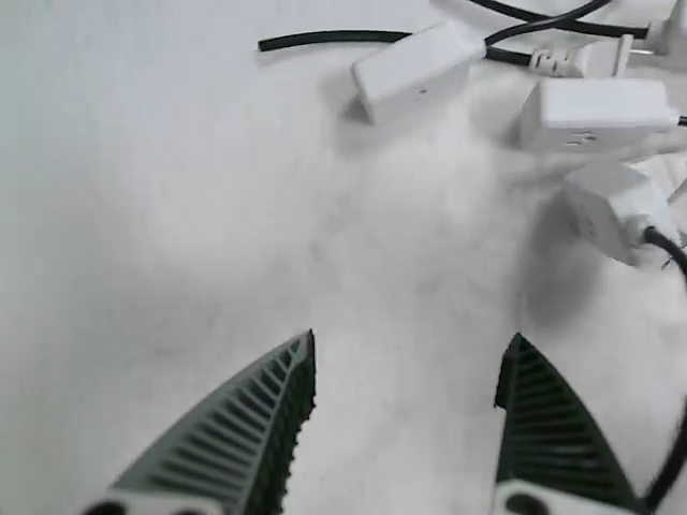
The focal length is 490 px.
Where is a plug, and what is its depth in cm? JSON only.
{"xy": [425, 67], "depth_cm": 19.1}
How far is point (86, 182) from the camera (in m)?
0.22
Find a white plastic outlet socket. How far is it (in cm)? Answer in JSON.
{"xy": [609, 195], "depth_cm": 15.3}
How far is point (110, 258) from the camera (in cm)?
21.9
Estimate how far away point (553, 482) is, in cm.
7.9
